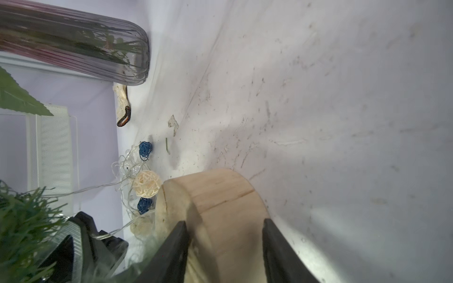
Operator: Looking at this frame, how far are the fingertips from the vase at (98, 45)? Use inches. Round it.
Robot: 12 inches
